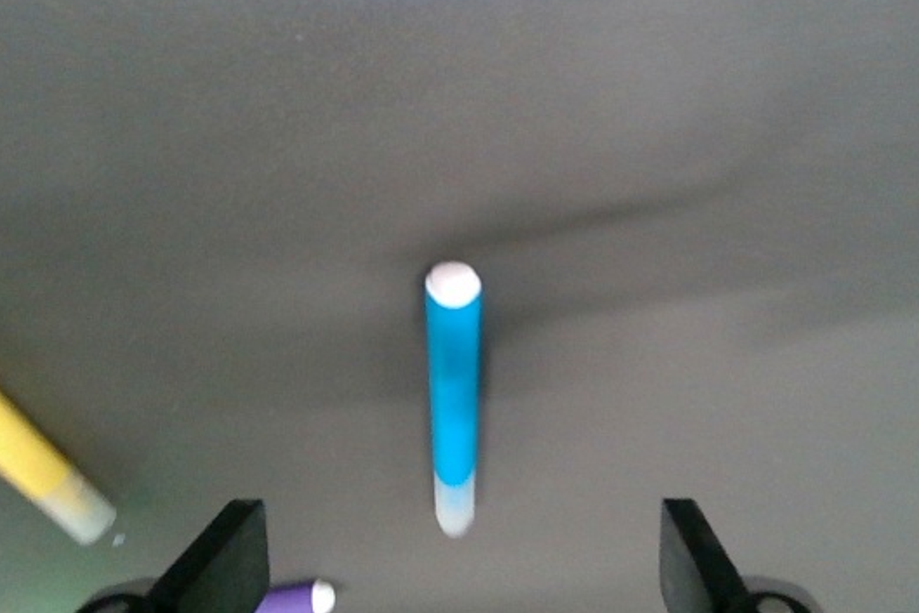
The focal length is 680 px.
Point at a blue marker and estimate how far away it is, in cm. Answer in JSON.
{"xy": [452, 287], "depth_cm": 18.4}
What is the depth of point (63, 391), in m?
0.224
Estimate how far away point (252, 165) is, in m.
0.166
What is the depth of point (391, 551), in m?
0.299
